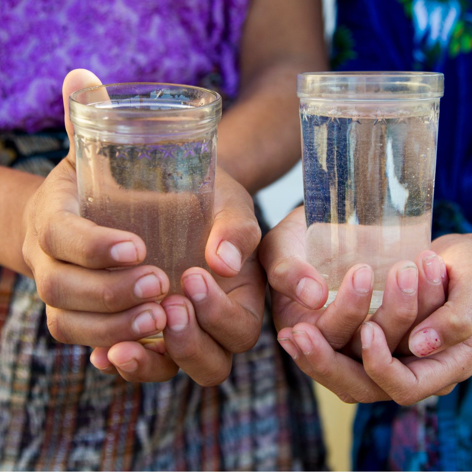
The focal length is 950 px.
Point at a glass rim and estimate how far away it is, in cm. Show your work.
Pixel: (141, 115)
Endpoints: (69, 108), (221, 108)
Size in the image = 221 - 69 = 152 px
Physical size ≈ 7.3 cm
Distance from the camera = focal length * physical size / size in the image = 950 * 7.3 / 152 = 45.6 cm
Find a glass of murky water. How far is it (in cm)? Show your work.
Pixel: (367, 168)
Endpoints: (369, 310), (375, 72)
Size in the image = sqrt((375 - 369)^2 + (310 - 72)^2) = 238 px
Physical size ≈ 12.7 cm
Distance from the camera = focal length * physical size / size in the image = 950 * 12.7 / 238 = 50.7 cm
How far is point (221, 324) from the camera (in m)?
0.476
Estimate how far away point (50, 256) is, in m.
0.460
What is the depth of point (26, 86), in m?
0.621
